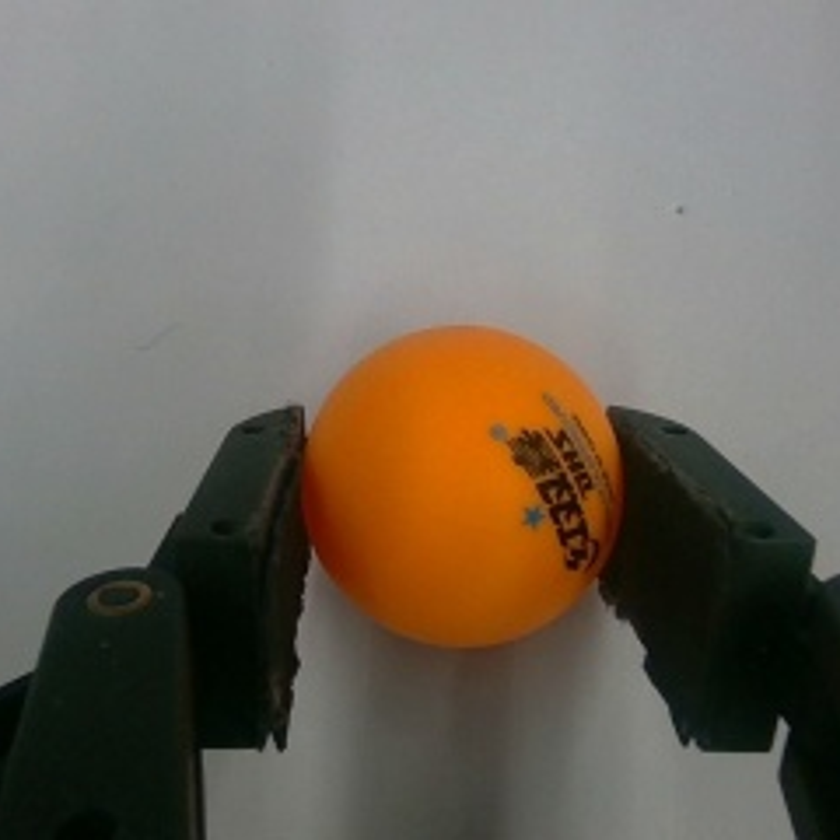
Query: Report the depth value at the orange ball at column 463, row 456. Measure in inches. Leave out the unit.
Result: 2.7
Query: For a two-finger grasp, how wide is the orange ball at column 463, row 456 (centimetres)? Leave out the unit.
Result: 3.2
